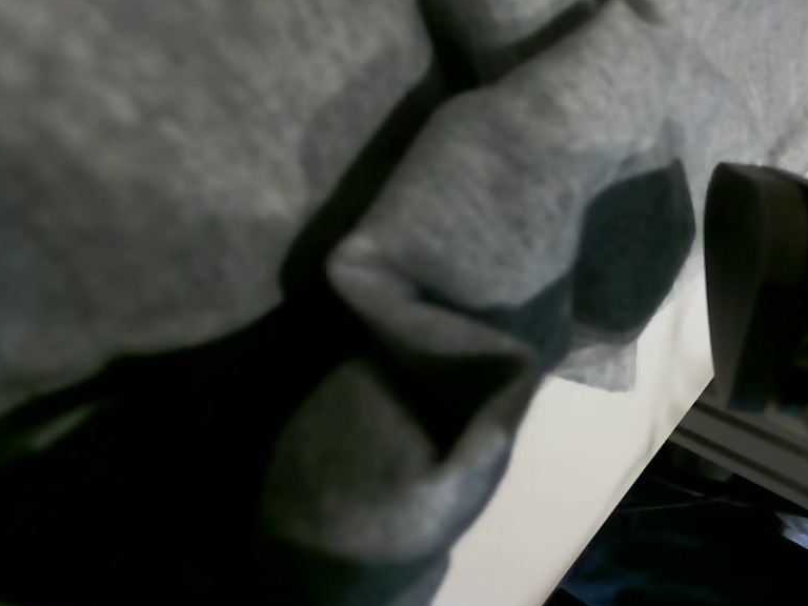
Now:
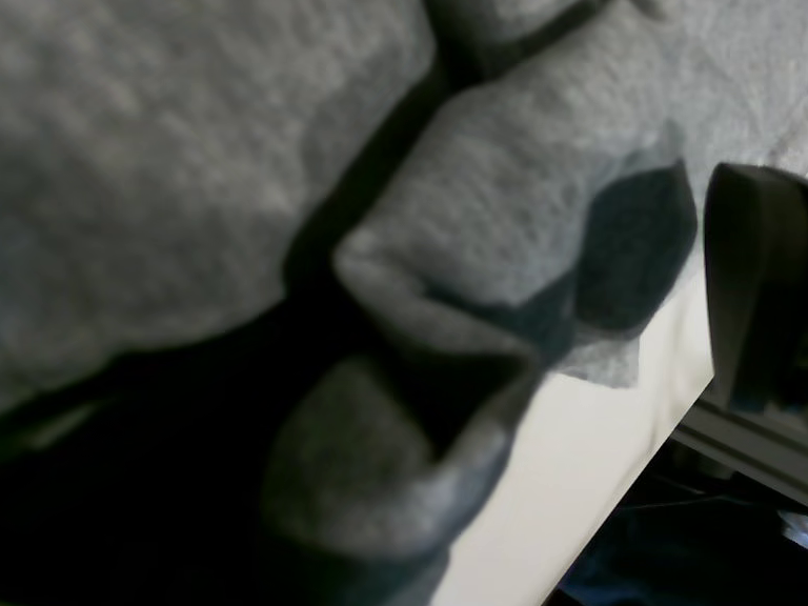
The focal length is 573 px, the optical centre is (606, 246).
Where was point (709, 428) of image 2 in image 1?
[707, 430]
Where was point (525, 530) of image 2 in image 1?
[525, 532]
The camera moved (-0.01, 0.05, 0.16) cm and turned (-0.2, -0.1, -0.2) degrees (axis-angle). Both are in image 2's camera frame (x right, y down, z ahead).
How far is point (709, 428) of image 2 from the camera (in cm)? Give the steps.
In image 1: (707, 430)
Lens distortion: small
Without the rotation = (707, 430) rotated by (0.2, 0.1, 0.2) degrees = (707, 428)
Parallax in x = 707 - 709 = -2 px, too small to triangulate
Depth by eye: about 40.7 cm
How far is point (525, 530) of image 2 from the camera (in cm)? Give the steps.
In image 1: (525, 532)
Lens distortion: small
Without the rotation = (525, 532) rotated by (0.2, 0.1, 0.2) degrees = (525, 529)
Parallax in y = 529 - 530 = -1 px, too small to triangulate
Depth by eye: about 19.0 cm
